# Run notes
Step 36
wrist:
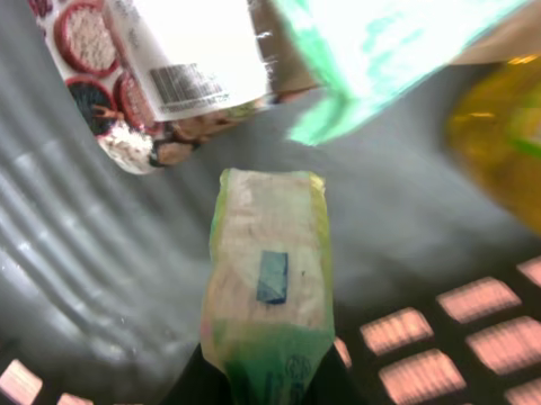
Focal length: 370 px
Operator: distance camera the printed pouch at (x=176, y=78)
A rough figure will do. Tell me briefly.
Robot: The printed pouch at (x=176, y=78) sits about 11 centimetres away.
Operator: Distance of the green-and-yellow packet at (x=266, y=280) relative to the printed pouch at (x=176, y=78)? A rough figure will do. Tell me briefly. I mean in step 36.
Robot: About 7 centimetres apart.
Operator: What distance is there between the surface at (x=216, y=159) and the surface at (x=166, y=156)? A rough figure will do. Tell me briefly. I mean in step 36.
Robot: Best guess: 2 centimetres.
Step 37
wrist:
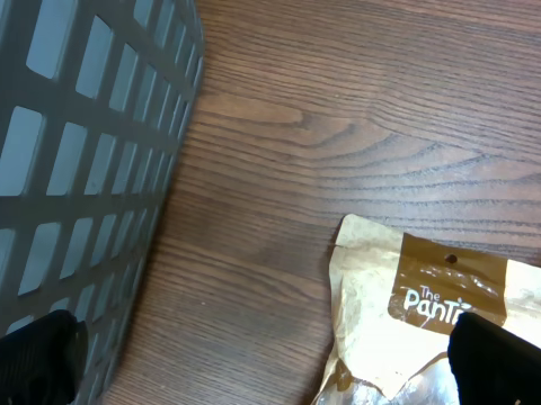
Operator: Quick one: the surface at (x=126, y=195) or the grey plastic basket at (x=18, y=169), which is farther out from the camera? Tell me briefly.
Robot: The surface at (x=126, y=195) is further away.
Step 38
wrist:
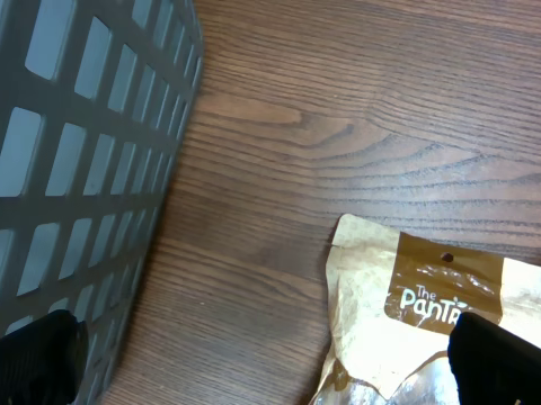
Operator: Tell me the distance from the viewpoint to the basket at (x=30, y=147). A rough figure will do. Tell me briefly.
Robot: The basket at (x=30, y=147) sits about 11 centimetres away.
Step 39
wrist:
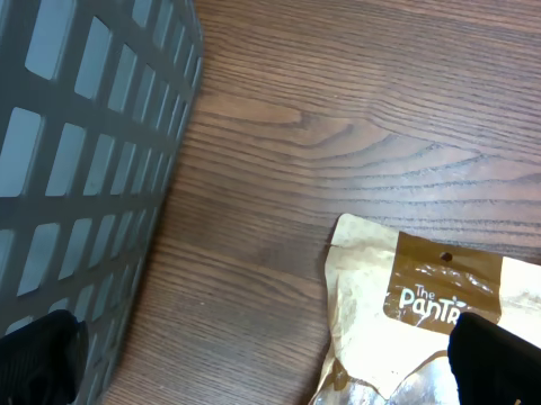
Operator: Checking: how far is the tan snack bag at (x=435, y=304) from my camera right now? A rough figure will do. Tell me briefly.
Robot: It's 24 centimetres away.
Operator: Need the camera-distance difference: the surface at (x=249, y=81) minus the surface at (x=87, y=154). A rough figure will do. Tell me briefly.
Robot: Just about 14 centimetres.
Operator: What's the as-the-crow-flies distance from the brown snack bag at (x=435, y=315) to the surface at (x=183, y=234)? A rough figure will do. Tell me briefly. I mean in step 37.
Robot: I get 19 centimetres.
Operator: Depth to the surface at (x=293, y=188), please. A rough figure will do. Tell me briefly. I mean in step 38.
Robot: Approximately 28 centimetres.
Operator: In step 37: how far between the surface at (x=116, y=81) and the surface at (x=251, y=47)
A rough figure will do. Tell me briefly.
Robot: Around 15 centimetres.
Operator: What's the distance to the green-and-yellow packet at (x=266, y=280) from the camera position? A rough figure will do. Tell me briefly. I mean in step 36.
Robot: Its depth is about 7 centimetres.
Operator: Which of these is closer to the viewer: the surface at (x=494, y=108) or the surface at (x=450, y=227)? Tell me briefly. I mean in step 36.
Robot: The surface at (x=494, y=108), I think.
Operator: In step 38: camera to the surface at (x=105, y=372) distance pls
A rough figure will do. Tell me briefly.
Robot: Depth: 27 centimetres.
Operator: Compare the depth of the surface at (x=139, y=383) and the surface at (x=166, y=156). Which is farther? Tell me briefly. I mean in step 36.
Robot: It would be the surface at (x=139, y=383).
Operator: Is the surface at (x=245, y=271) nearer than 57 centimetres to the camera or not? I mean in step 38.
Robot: yes
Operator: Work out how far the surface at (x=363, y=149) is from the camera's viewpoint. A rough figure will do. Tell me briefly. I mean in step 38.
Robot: Close to 27 centimetres.
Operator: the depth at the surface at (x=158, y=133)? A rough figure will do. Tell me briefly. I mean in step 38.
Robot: 22 centimetres, roughly.
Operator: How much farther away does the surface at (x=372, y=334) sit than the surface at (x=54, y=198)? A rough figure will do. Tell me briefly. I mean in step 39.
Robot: About 11 centimetres further away.
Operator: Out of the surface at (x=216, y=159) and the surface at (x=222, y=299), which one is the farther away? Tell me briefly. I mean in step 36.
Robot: That's the surface at (x=216, y=159).
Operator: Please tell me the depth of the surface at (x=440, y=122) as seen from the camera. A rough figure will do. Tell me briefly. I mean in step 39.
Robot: Looks like 27 centimetres.
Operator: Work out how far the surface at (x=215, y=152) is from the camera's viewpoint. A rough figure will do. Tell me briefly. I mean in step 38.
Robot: About 29 centimetres from the camera.
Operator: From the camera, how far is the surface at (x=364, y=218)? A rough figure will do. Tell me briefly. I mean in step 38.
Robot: 27 centimetres, roughly.
